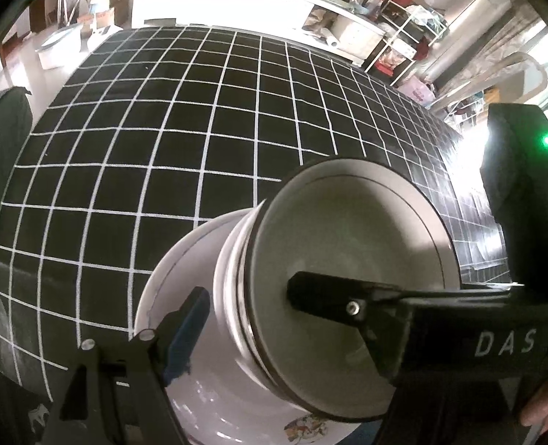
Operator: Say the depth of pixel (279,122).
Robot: approximately 25.3 cm
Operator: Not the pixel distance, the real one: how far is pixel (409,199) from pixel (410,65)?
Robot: approximately 205.4 cm
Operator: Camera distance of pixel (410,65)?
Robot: approximately 126.6 cm
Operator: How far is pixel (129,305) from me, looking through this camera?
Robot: approximately 13.8 cm
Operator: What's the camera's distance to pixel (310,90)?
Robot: approximately 30.4 cm
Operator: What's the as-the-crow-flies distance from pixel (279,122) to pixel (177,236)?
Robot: approximately 17.7 cm
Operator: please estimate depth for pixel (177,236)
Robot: approximately 17.1 cm
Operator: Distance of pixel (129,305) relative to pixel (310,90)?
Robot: approximately 35.9 cm
